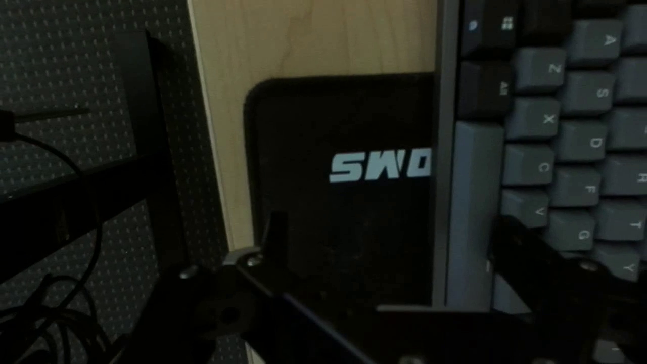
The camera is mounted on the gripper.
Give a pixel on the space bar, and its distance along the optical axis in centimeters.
472,201, 15.4 cm
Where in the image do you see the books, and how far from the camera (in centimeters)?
The camera can't see the books from here.
